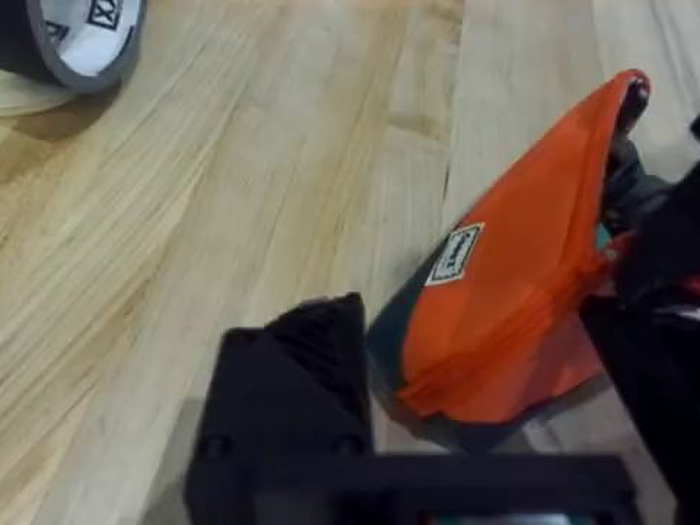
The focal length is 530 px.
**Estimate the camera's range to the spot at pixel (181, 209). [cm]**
Close to 26.7 cm.

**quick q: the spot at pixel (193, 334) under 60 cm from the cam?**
yes

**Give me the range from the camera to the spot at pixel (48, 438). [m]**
The depth is 0.197 m.

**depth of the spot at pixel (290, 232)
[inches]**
It's roughly 11.0 in from the lens.

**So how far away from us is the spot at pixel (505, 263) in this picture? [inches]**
The spot at pixel (505, 263) sits about 8.4 in away.

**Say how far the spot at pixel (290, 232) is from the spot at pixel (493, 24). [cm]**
Close to 30.5 cm.

